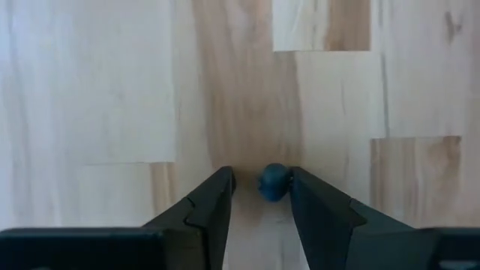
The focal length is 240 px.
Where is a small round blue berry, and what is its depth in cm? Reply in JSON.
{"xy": [275, 182], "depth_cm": 10.3}
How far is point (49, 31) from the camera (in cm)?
10.0
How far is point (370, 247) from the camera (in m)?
0.051
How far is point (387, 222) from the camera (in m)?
0.060
